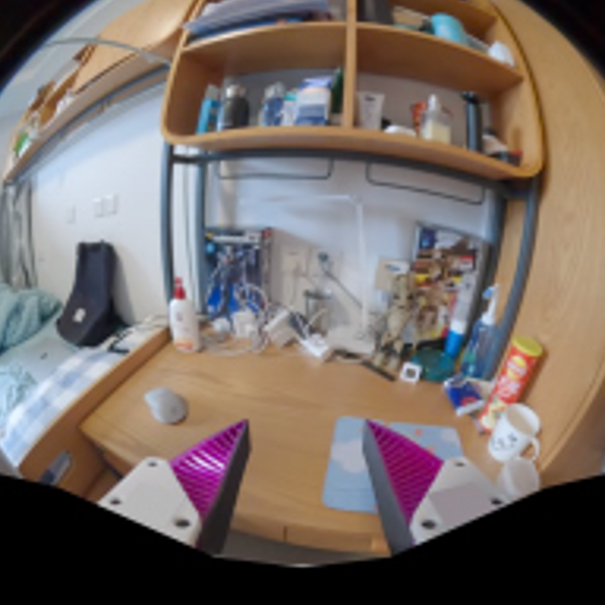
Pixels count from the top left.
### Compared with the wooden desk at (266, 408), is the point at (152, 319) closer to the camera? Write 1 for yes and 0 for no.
0

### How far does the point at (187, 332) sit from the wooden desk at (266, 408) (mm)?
297

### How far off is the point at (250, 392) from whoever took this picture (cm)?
57.0

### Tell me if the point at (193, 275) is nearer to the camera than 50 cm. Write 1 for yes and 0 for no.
0

